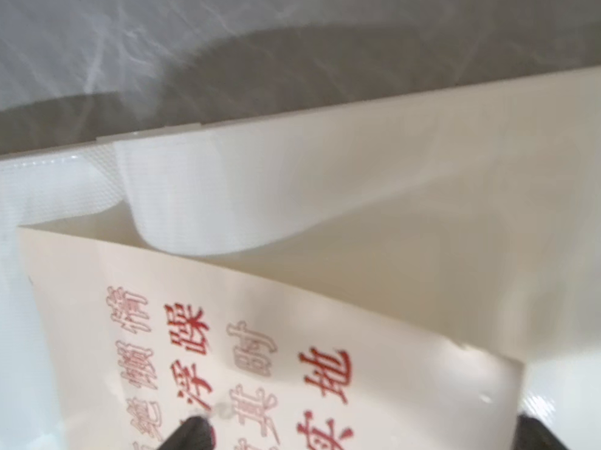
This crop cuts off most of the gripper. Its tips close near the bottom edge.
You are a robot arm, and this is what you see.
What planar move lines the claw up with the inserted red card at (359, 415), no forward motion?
left 1 millimeter and up 2 millimeters
